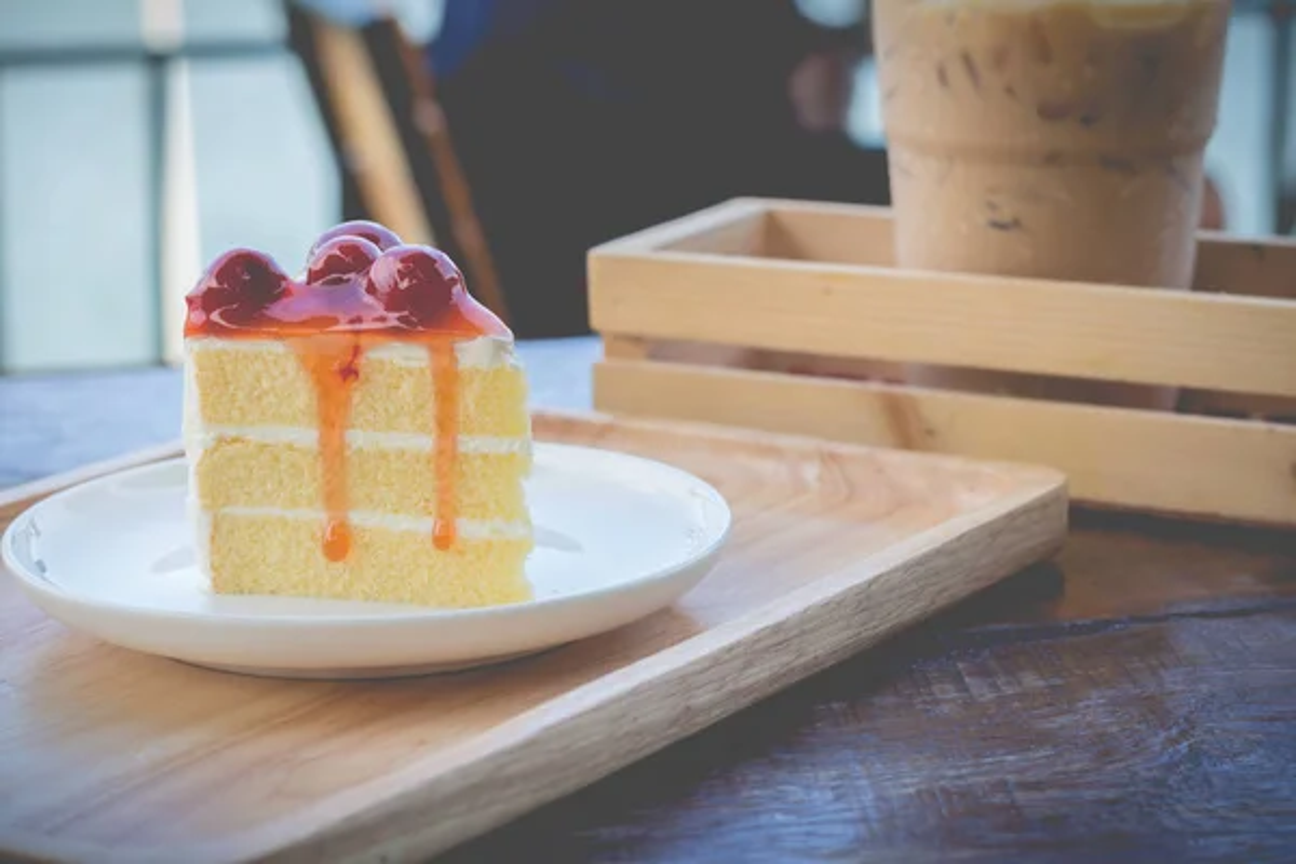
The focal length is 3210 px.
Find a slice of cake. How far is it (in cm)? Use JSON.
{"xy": [357, 426], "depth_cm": 74.6}
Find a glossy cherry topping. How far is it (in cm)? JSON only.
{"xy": [342, 335], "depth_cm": 74.0}
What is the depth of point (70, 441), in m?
0.96
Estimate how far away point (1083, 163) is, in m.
0.87
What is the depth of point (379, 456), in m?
0.75
